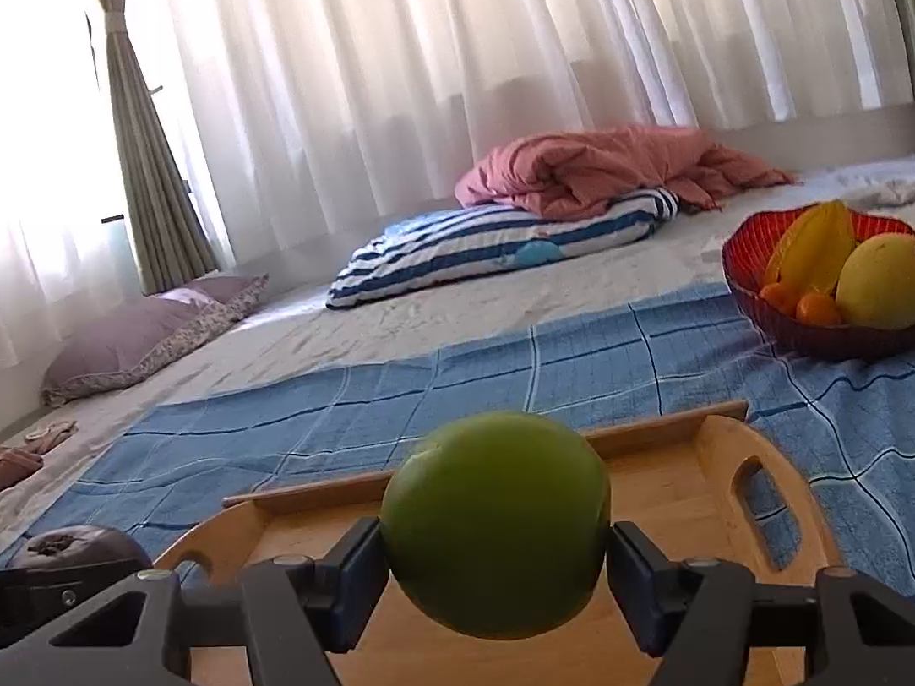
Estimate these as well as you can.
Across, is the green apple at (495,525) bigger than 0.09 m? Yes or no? no
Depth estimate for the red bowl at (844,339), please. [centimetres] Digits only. 42.7
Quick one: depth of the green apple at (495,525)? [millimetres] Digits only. 117
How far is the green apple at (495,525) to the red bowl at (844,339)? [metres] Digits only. 0.411
